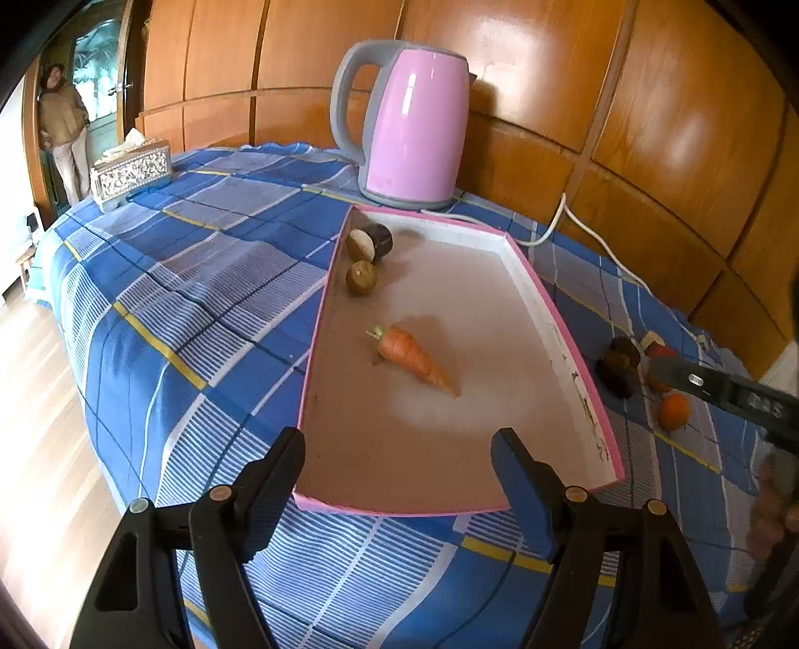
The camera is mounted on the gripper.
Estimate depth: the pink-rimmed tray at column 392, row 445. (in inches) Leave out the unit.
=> 6.7
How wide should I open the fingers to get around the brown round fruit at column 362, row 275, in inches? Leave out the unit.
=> 1.0
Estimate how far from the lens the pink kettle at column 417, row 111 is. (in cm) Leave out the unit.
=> 30.3
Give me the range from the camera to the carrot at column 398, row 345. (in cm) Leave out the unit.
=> 19.8
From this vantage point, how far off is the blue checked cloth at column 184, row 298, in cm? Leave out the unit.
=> 21.3
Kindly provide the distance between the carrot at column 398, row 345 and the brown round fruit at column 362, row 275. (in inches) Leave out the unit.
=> 2.9
